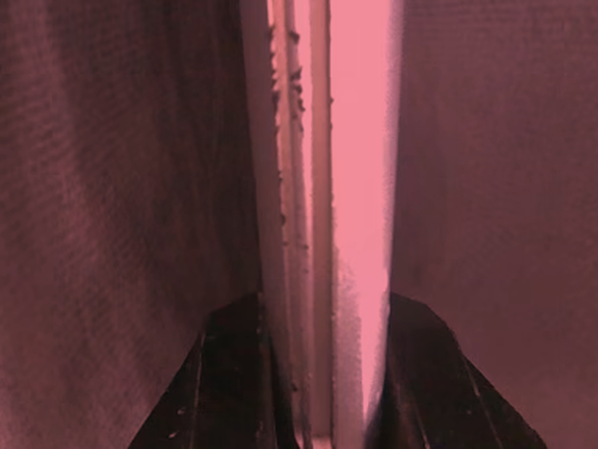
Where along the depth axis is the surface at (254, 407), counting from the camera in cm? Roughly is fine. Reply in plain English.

Around 6cm.

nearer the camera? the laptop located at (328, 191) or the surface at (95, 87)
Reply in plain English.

It's the laptop located at (328, 191).

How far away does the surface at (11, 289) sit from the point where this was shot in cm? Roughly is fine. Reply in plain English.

Looks like 7cm.

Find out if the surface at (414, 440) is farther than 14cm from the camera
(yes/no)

No.

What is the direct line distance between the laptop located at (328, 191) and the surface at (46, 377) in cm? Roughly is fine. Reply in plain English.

My estimate is 5cm.

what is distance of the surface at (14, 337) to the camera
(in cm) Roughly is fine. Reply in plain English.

Estimated at 8cm.

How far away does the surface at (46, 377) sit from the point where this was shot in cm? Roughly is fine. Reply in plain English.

The depth is 8cm.

